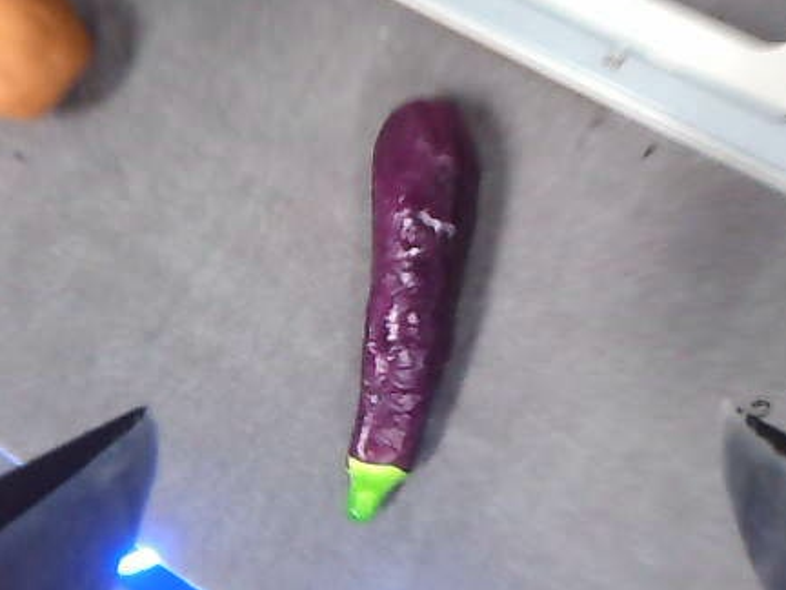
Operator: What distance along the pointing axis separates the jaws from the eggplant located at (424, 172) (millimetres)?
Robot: 202
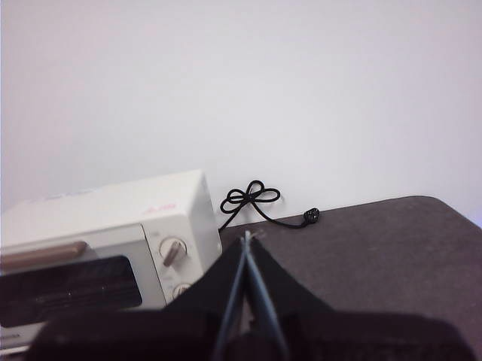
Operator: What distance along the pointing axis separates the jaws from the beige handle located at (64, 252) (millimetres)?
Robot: 273
